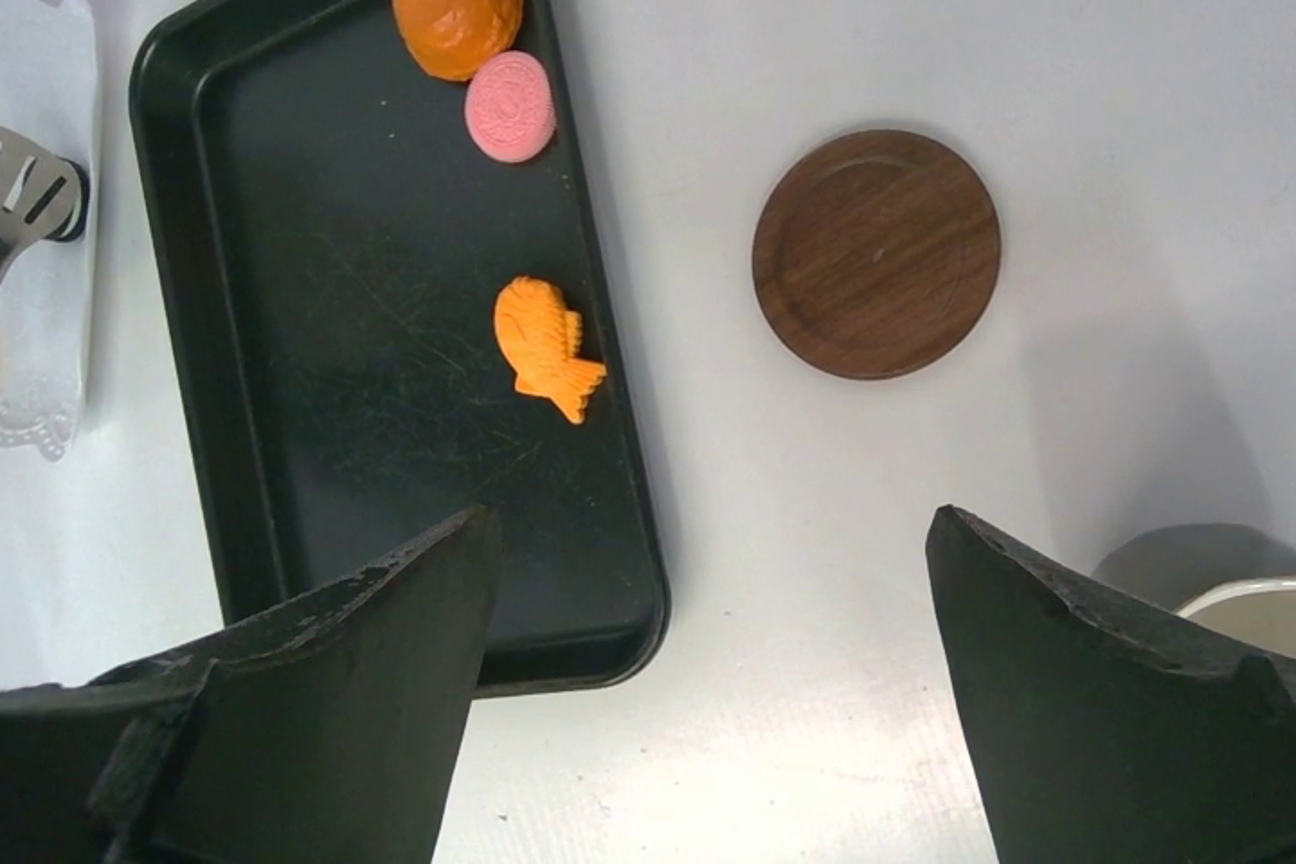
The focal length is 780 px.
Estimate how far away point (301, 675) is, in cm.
7.7
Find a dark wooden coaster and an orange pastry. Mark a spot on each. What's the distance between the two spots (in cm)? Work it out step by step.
Dark wooden coaster: pixel (877, 238), depth ≈ 27.8 cm
Orange pastry: pixel (539, 332), depth ≈ 31.6 cm
Difference across the image ≈ 13.3 cm
Depth difference = 31.6 − 27.8 = 3.8 cm
Total distance = √(difference across the image² + depth difference²) = √(13.3² + 3.8²) = 13.8 cm
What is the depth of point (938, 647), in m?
0.284
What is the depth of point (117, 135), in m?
0.413
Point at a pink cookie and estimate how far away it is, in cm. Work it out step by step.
Position in the image: (512, 117)
Edges: (499, 54), (517, 163)
Size in the image = √((517 − 499)² + (163 − 54)²) = 110 px
Physical size ≈ 4.5 cm
Depth = focal length × physical size ÷ size in the image = 780 × 4.5 ÷ 110 = 31.9 cm
